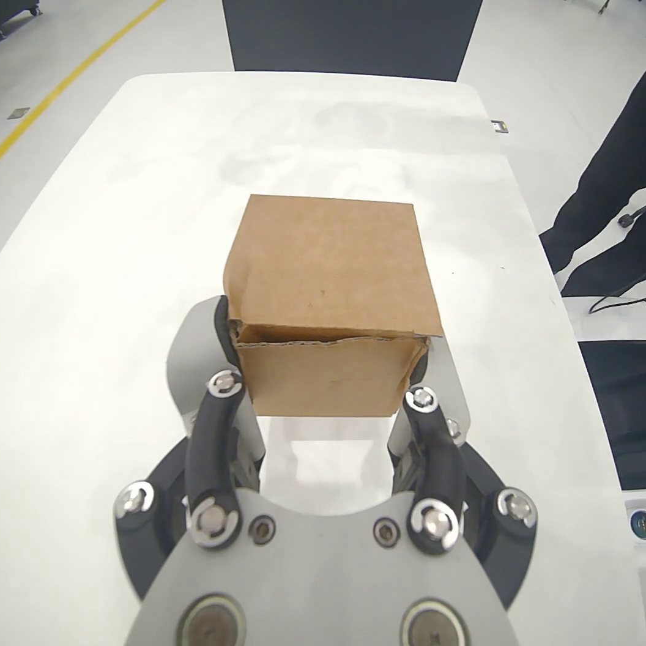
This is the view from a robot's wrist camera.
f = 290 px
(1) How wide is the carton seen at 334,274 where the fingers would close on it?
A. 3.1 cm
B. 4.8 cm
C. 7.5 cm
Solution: C
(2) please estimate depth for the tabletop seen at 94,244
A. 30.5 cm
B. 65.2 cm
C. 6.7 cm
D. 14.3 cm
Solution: A
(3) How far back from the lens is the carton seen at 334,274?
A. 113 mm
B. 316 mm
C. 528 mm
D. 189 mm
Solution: A
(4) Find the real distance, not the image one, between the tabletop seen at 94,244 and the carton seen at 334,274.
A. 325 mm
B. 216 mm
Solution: A
